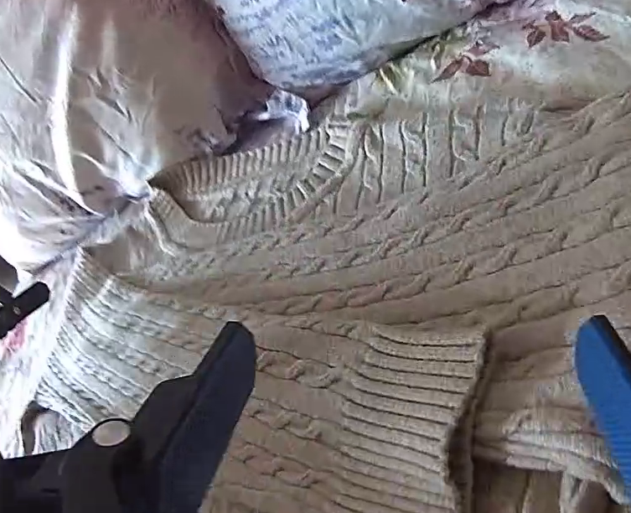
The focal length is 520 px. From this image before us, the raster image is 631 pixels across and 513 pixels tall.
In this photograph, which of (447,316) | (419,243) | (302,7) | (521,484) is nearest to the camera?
(521,484)

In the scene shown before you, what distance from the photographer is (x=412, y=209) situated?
22.4 cm

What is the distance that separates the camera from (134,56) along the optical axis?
1.068ft

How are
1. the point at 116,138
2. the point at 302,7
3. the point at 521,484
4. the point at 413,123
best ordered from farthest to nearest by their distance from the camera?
the point at 116,138 > the point at 302,7 > the point at 413,123 > the point at 521,484

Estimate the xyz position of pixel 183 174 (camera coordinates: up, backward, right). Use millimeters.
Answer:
(61, -394, -105)

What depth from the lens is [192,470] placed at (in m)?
0.084

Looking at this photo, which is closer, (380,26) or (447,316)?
(447,316)

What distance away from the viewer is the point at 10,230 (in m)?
0.523

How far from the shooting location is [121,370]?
0.315 metres

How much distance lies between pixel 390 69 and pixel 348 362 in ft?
0.639

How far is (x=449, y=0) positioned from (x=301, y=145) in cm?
13.1

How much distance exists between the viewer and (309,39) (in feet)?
0.977

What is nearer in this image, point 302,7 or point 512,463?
point 512,463

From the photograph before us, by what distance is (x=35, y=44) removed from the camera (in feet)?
1.073

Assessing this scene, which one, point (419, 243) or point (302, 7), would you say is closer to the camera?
point (419, 243)

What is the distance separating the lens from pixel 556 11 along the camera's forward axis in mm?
228

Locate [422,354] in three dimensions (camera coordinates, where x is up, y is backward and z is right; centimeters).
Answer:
(-3.2, -16.3, 3.4)

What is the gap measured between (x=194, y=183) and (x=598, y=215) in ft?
1.021

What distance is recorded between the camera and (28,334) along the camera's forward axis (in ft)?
1.870

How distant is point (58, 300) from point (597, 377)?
1.829 feet

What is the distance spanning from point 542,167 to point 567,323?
0.062 m

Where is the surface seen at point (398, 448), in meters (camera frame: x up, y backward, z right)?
(-0.062, -0.155, 0.024)

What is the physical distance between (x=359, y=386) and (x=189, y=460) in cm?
10.1
